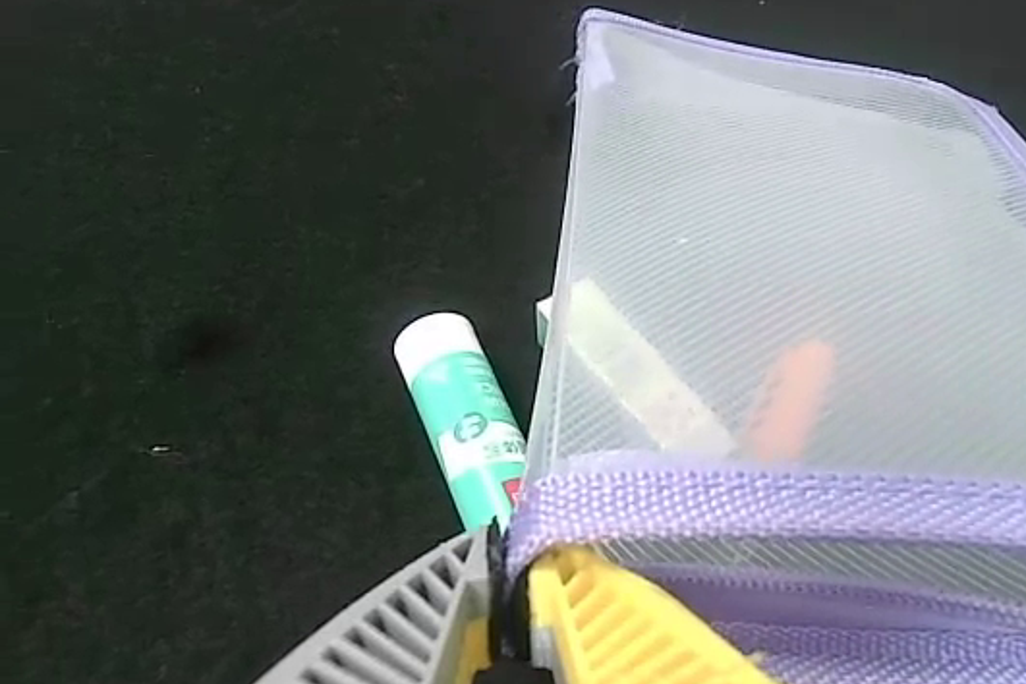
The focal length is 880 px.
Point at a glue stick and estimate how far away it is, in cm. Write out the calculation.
Pixel: (460, 418)
Edges: (428, 435), (507, 404)
Span in pixels = sqrt((507 - 428)^2 + (435 - 404)^2) = 85 px
Real span ≈ 1.9 cm
Distance = focal length * real span / span in pixels = 880 * 1.9 / 85 = 19.7 cm
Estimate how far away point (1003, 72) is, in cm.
30.2
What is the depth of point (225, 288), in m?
0.24
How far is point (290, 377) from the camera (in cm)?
22.2
